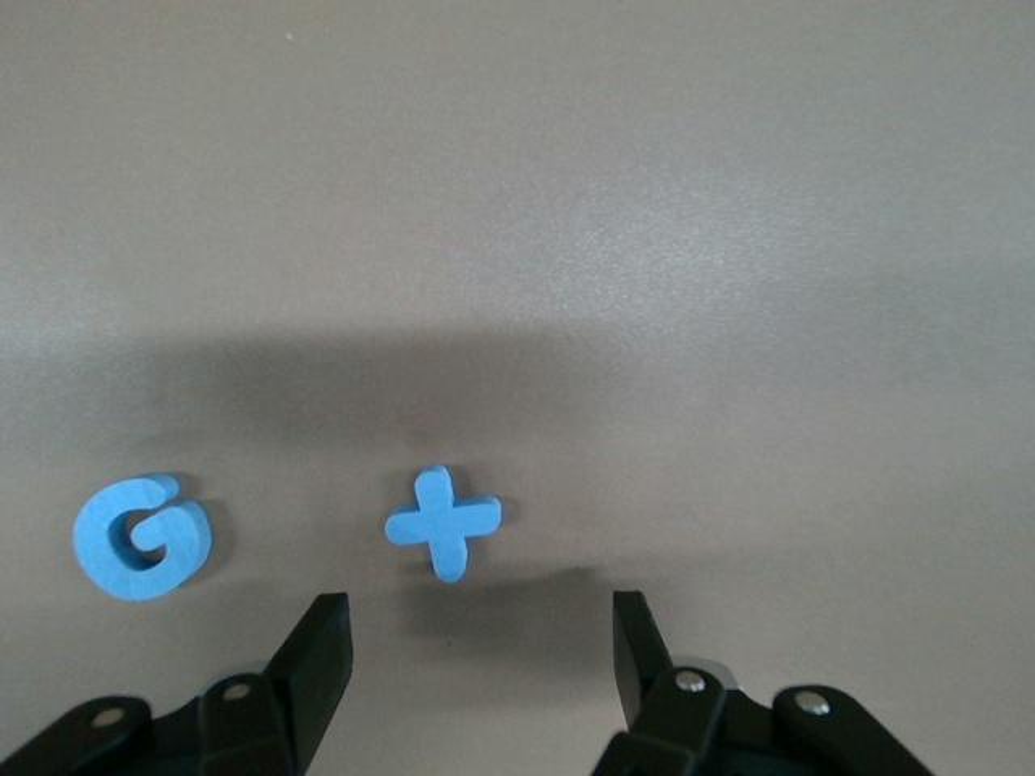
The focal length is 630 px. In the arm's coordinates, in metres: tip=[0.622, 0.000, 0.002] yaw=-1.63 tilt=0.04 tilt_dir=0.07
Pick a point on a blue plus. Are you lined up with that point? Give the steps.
Blue plus: at (443, 519)
Where the gripper would land: (481, 605)
Error right in the image ≈ -0.010 m
Error up in the image ≈ 0.026 m
Image right, in the arm's axes = (cos(yaw), sin(yaw)) = (cos(-1.63), sin(-1.63)) = (-0.059, -0.998)
Image up, in the arm's axes = (-sin(yaw), cos(yaw)) = (0.998, -0.059)
Move = error right × image right + error up × image up = -0.010 × (-0.059, -0.998) + 0.026 × (0.998, -0.059) = (0.027, 0.008) m
Target = tip + move = (0.622, 0.000) + (0.027, 0.008) = (0.649, 0.008) m
Length of the move = √(0.027² + 0.008²) = 0.028 m
Lined up (within 0.02 m)? 0.028 ≥ 0.02, so no
